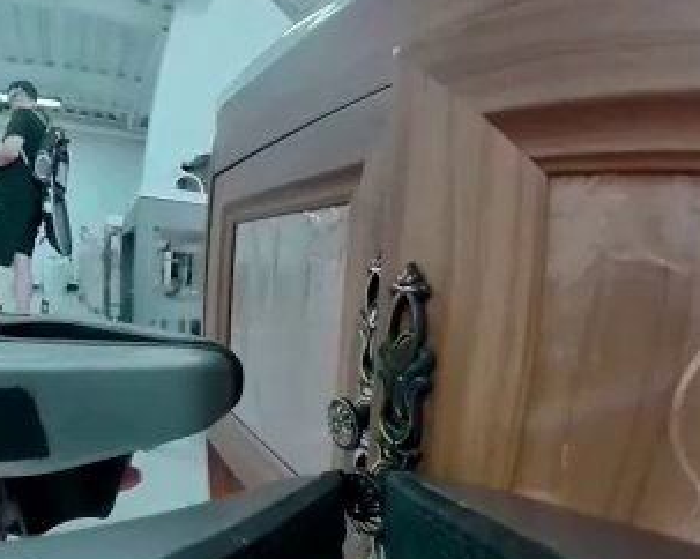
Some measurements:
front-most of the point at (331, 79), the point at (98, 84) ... The point at (331, 79).
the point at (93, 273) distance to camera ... 2.66 m.
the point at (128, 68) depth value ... 3.85 m.
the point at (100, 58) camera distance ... 3.55 m.
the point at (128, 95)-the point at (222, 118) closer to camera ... The point at (222, 118).
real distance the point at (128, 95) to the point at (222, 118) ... 5.95 m.
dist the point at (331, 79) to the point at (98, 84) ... 6.05 m.
